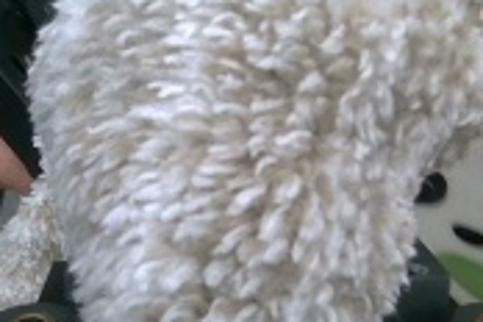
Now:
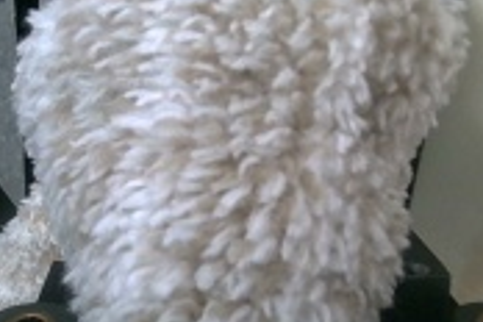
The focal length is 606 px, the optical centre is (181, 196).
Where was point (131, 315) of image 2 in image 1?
moved
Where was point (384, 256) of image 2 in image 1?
moved
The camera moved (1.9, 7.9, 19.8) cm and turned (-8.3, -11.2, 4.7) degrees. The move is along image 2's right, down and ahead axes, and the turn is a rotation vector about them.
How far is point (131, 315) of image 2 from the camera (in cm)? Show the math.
Same point in image 1: it moved, so can't triangulate
Depth by eye ≈ 7.2 cm
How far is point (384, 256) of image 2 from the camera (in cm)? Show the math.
Same point in image 1: it moved, so can't triangulate
Depth by eye ≈ 7.6 cm
